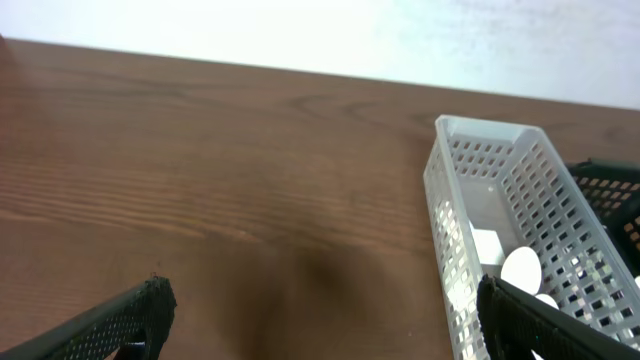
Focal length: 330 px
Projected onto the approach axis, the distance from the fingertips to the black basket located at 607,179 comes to 0.25 m.
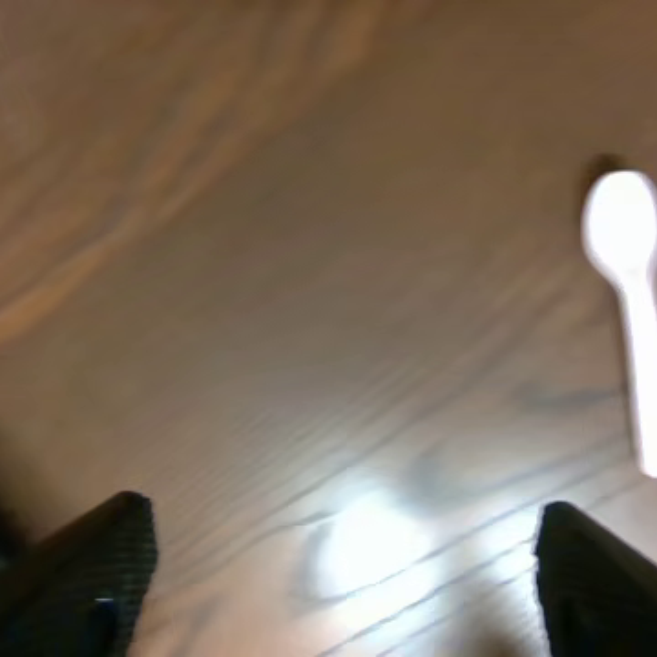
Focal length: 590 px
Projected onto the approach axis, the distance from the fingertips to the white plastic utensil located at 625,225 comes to 0.21 m.
